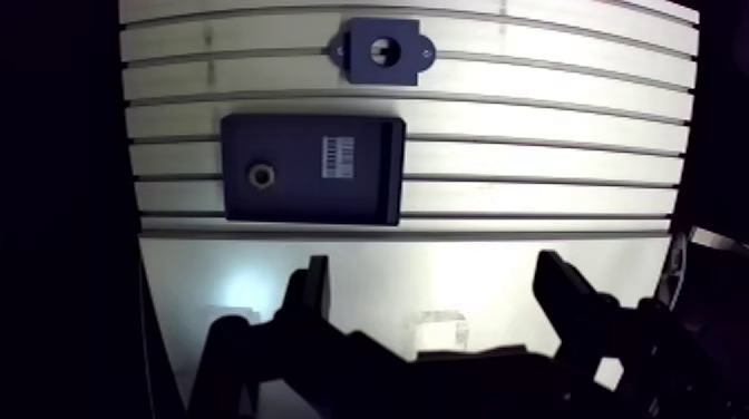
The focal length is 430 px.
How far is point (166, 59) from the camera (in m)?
0.462
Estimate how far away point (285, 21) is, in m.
0.448
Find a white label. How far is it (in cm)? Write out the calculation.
Location: (337, 144)
Endpoints: (338, 137), (338, 177)
Size in pixels = 177 - 137 = 40 px
Real size ≈ 4.8 cm
Distance from the camera = focal length × real size / size in pixels = 430 × 4.8 / 40 = 51.6 cm
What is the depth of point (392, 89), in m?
0.482
